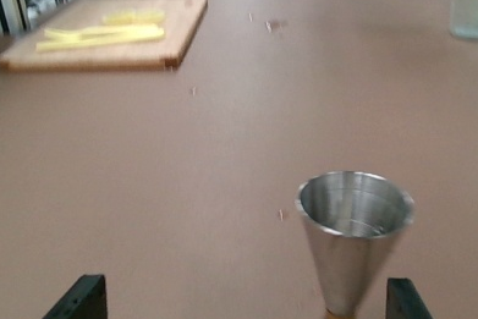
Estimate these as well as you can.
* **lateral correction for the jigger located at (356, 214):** right
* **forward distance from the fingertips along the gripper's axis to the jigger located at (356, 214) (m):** 0.081
